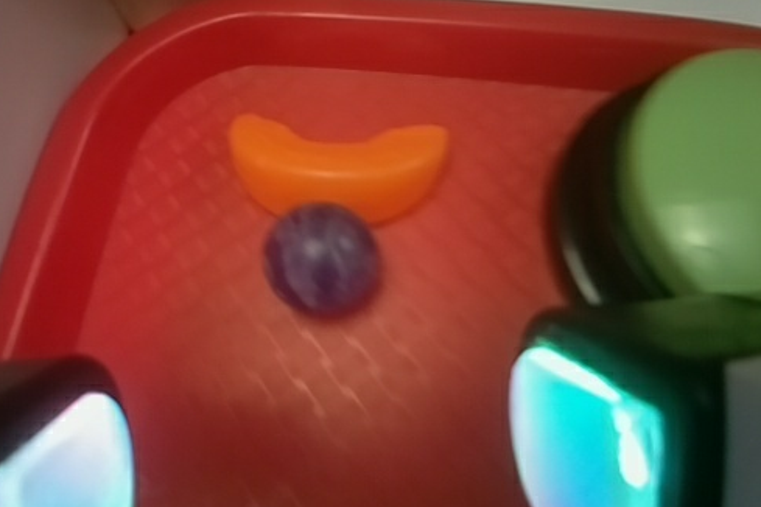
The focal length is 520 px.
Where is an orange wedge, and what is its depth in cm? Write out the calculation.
Location: (380, 174)
Edge pixels: (233, 163), (438, 177)
Apparent size = sqrt((438 - 233)^2 + (177 - 163)^2) = 205 px
Actual size: about 5.5 cm
Depth = focal length * actual size / apparent size = 520 * 5.5 / 205 = 14.0 cm
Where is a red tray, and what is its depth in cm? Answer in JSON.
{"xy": [301, 442], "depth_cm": 12.0}
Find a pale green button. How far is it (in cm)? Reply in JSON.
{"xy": [733, 146], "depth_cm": 10.2}
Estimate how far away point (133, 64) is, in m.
0.148
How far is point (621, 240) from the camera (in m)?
0.107
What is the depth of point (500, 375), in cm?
12.1
